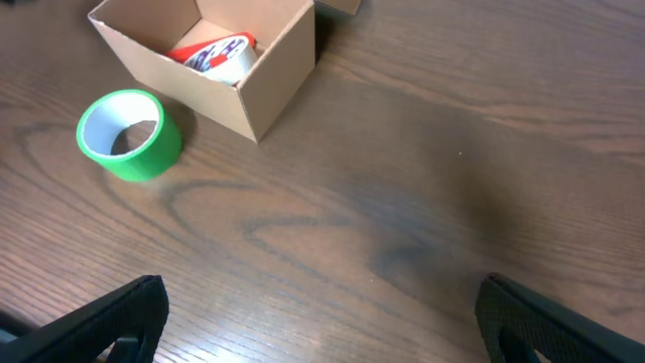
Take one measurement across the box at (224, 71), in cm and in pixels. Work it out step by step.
Real size ~ 22.0 cm
Opposite edges: (129, 71), (310, 71)
Size in pixels = 310 - 129 = 181 px
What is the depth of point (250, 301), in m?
0.312
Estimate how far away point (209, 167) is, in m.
0.368
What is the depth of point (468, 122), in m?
0.391
